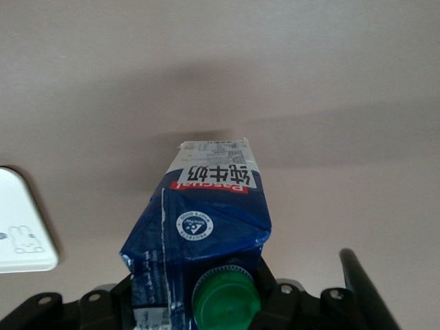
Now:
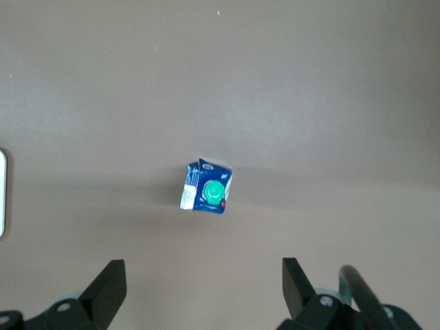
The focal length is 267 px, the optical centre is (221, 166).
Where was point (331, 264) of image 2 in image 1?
out of view
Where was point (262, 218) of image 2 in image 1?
[382, 201]
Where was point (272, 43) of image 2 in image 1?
out of view
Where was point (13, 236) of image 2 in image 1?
[68, 259]
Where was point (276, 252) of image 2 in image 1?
[400, 239]
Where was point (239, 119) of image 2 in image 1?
[342, 56]
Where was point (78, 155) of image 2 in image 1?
[105, 159]
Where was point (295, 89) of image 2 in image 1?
out of view
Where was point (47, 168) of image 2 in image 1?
[74, 181]
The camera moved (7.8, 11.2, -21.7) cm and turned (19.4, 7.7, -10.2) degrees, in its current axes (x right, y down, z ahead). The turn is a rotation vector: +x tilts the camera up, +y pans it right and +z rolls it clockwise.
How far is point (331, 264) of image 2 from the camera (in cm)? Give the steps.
In image 1: out of view, so can't triangulate
Depth ≈ 62.5 cm
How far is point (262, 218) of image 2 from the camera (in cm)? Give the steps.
In image 1: (382, 201)
Lens distortion: small
Without the rotation = (382, 201) rotated by (-19.4, -7.7, 10.2) degrees = (336, 322)
Disparity in y = 322 - 218 = 104 px
Pixels from centre = 322 - 166 = 156 px
Depth = (focal length · move down - pixels from centre · move ahead) / disparity = (267 · 11.2 - 156 · (-21.7)) / 104 = (2990.4 - (-3385.2)) / 104 = 6375.6 / 104 = 61.3 cm
